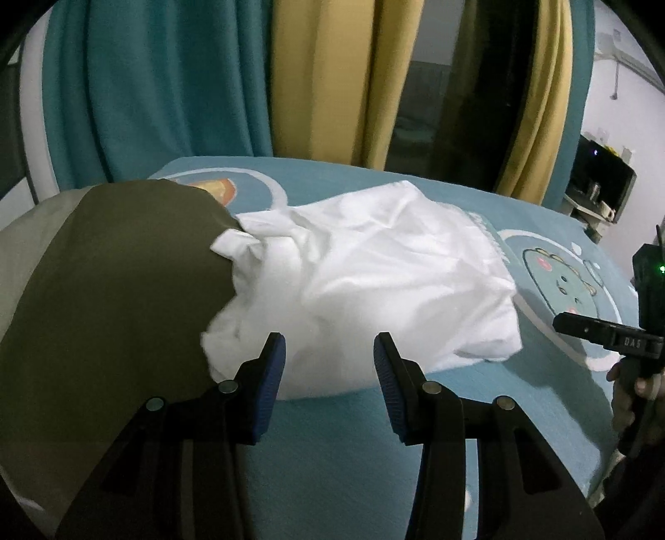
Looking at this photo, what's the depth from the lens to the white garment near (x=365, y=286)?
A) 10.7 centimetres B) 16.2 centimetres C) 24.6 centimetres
B
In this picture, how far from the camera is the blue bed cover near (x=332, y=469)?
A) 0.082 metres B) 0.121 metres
B
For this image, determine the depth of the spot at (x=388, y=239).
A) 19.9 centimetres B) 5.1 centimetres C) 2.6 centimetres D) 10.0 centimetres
A
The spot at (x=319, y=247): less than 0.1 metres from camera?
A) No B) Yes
A
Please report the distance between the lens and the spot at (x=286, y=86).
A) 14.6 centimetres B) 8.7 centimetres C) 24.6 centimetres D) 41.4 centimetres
D
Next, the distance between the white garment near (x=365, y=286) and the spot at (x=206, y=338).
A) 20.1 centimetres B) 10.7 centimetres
B
